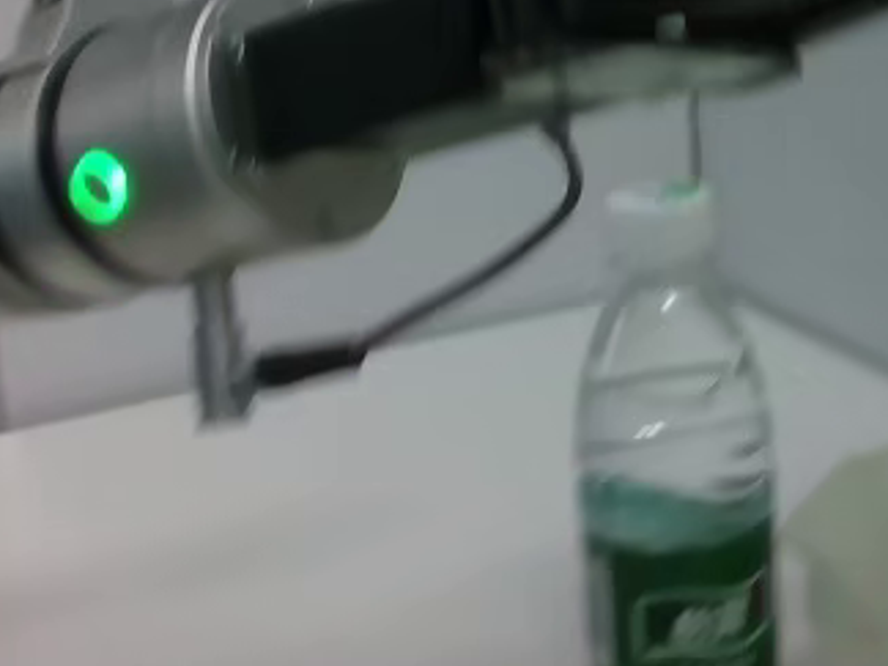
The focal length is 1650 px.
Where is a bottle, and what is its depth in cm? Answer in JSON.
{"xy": [670, 409], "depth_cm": 48.1}
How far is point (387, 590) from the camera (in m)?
0.64
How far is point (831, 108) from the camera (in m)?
0.86
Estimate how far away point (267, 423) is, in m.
0.83
